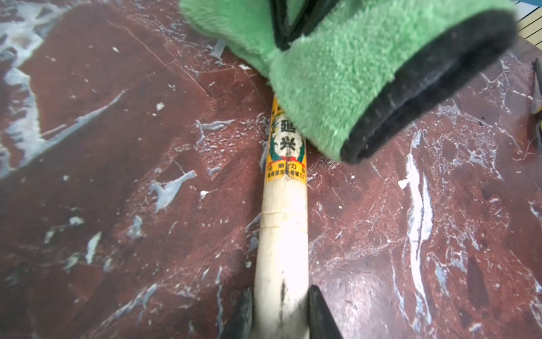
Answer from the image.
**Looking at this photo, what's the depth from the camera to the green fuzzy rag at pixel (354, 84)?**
0.085 metres

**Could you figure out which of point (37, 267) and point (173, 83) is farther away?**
point (173, 83)

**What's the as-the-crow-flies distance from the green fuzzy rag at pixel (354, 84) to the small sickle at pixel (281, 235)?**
0.066 metres

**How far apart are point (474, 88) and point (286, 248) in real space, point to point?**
0.266 metres

